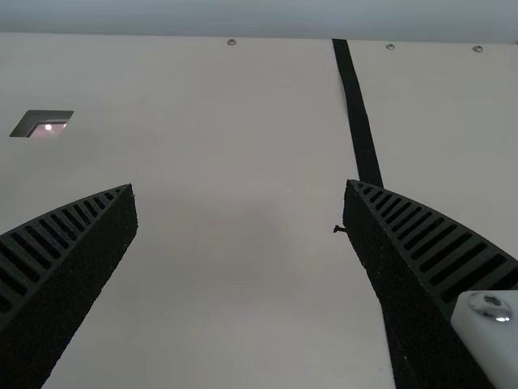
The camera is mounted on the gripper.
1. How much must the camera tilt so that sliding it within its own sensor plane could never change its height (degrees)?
37 deg
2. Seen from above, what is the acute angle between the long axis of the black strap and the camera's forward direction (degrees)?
2 deg
